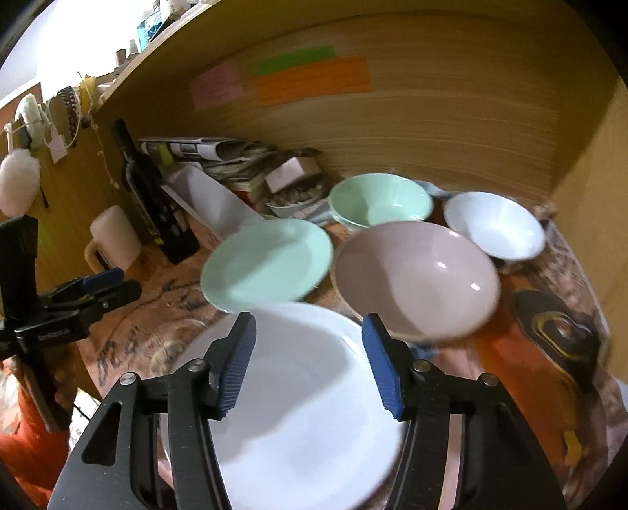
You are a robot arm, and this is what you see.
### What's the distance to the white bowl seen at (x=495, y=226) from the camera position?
Roughly 27.4 cm.

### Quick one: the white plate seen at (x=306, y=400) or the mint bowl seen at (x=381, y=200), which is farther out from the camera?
The mint bowl, it's more distant.

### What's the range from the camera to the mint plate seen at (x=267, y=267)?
The depth is 33.1 cm.

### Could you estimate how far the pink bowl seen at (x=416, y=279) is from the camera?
Maybe 26.1 cm.

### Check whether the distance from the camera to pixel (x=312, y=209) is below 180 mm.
No

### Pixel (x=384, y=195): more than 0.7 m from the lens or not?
No

